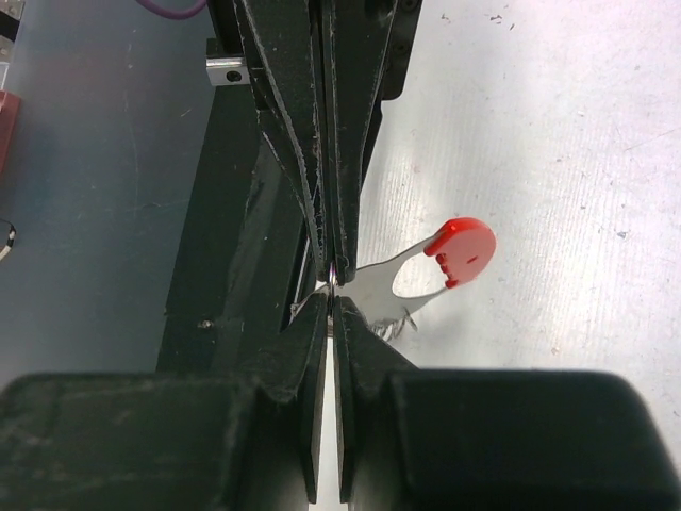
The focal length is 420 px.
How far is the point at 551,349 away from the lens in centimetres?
29.8

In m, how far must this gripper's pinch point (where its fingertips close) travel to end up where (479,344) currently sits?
0.205

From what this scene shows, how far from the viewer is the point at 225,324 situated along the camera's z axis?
398mm

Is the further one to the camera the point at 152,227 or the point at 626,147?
the point at 152,227

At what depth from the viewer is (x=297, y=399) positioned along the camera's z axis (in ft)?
0.198

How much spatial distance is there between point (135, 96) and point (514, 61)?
0.406m

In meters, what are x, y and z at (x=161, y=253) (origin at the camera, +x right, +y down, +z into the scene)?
(-0.185, 0.000, 0.437)

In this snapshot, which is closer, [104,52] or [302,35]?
[302,35]

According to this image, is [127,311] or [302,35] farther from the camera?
[127,311]

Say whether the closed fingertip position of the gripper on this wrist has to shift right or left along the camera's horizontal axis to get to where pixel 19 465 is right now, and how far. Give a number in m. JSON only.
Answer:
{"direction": "left", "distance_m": 0.019}

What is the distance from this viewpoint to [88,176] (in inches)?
19.40

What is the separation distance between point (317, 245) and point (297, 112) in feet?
0.131

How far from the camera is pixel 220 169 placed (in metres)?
0.423

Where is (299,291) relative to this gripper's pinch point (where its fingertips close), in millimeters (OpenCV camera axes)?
(-32, 15, 229)

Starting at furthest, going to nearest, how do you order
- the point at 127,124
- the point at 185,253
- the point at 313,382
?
the point at 127,124 → the point at 185,253 → the point at 313,382

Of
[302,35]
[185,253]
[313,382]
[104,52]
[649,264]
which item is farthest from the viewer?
[104,52]

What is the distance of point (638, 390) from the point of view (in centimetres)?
27.6

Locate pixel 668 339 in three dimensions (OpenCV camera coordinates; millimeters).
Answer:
(219, 56, 274)

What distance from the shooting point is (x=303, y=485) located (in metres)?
0.072

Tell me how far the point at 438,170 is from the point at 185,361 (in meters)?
0.296

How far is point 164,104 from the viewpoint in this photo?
0.463 metres

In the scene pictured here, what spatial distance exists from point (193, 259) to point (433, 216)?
0.240 meters

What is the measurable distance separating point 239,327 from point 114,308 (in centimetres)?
16.2

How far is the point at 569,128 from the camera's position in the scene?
31.3cm

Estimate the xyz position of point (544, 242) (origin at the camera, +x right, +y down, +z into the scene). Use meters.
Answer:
(0.153, -0.009, 0.309)

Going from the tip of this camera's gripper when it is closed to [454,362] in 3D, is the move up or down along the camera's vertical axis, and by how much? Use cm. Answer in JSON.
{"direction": "down", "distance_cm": 6.4}

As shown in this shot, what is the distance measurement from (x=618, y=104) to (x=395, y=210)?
0.180 metres
